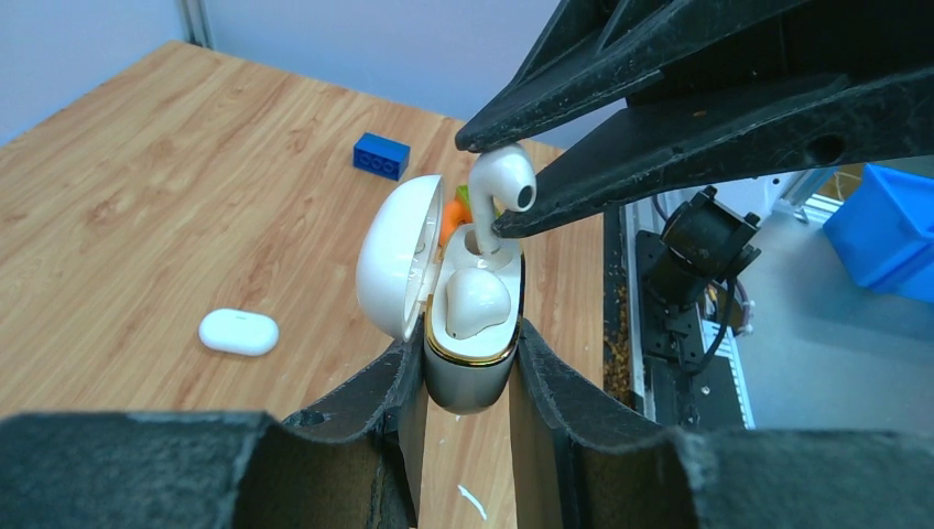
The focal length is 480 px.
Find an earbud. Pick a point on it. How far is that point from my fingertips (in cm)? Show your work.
Where the fingertips would meet: at (471, 324), depth ≈ 14.9 cm
Earbud: at (478, 294), depth ≈ 10.6 cm
Ahead = object depth - fingertip depth = 10.6 - 14.9 = -4.3 cm
Right of the fingertips ≈ 0.2 cm
Down from the fingertips ≈ -1.2 cm
Straight-line distance = √(ahead² + right² + down²) = √((-4.3)² + 0.2² + (-1.2)²) = 4.5 cm
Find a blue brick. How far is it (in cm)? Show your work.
Pixel: (380, 154)
Edge pixels: (355, 147), (406, 164)
Size in the image = √((406 - 355)² + (164 - 147)²) = 54 px
True size ≈ 6.8 cm
Depth = focal length · true size / size in the image = 480 · 6.8 / 54 = 60.4 cm
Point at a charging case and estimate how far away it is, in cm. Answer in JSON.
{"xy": [406, 269], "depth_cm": 10.0}
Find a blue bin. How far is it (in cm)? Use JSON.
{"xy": [880, 228], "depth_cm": 65.6}
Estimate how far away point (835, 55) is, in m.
0.11
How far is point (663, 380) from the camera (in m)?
0.50
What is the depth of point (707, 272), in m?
0.50
